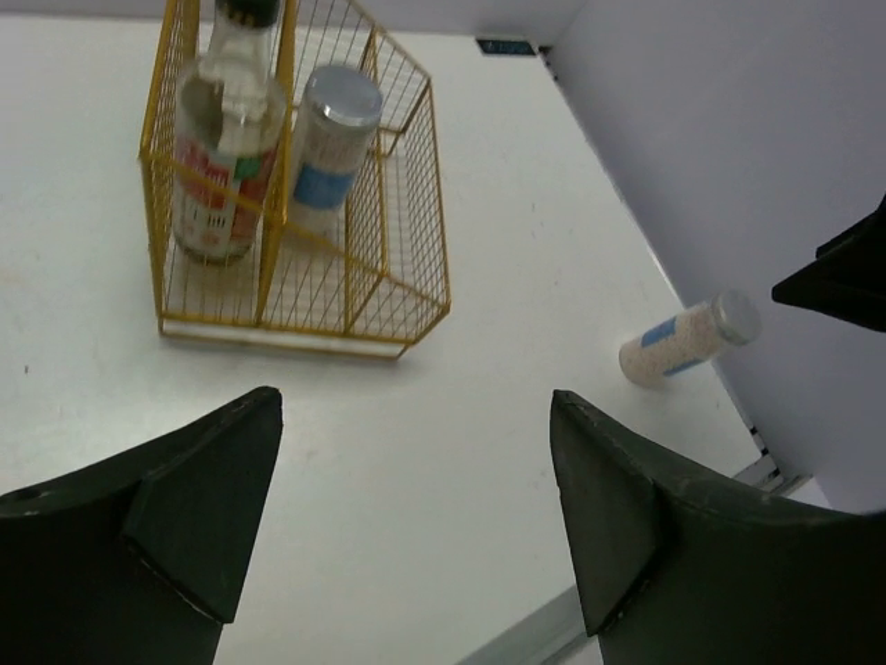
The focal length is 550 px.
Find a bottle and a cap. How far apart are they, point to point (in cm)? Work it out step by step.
Bottle: at (724, 322), depth ≈ 53.7 cm
Cap: at (339, 90), depth ≈ 39.4 cm
Difference across the image ≈ 39.4 cm
Depth difference = 53.7 - 39.4 = 14.3 cm
Straight-line distance = sqrt(difference across the image^2 + depth difference^2) = sqrt(39.4^2 + 14.3^2) = 41.9 cm
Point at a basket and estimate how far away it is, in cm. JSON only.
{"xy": [321, 305], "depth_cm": 52.3}
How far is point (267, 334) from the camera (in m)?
0.495
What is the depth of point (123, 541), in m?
0.076
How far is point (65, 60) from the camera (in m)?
0.517
